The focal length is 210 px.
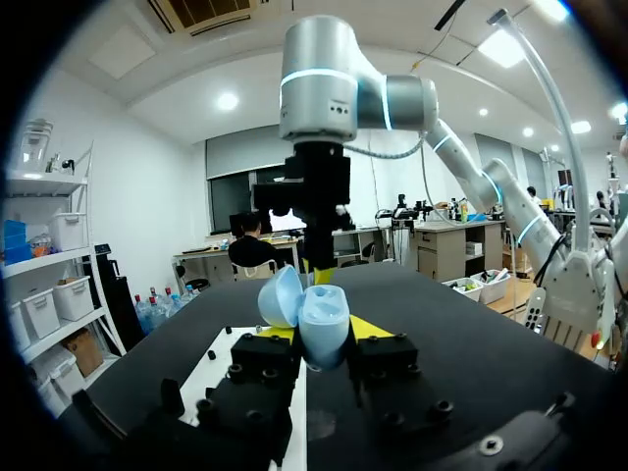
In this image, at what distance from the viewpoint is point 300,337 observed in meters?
0.097

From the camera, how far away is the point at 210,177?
2.890 meters

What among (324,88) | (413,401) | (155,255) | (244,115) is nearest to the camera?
(413,401)

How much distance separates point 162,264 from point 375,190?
3014 mm

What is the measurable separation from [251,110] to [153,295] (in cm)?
248.2

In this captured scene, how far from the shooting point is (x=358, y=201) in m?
2.854

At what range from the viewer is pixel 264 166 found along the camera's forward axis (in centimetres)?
290.5

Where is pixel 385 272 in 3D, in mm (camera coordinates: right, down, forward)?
(190, 101, 611)

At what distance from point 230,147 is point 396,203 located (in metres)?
2.736

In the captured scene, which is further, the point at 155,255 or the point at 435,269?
the point at 155,255

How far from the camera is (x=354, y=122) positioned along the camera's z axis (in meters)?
0.205

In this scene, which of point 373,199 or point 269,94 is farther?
point 373,199

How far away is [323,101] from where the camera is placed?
0.590 feet

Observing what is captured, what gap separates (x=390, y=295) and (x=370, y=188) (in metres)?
2.614

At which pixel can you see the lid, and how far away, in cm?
(280, 295), 9.8 cm

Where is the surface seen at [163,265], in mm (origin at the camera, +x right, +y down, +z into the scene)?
(-1956, 317, 1956)

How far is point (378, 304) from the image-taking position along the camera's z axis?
39.8cm

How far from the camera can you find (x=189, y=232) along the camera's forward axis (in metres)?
2.659
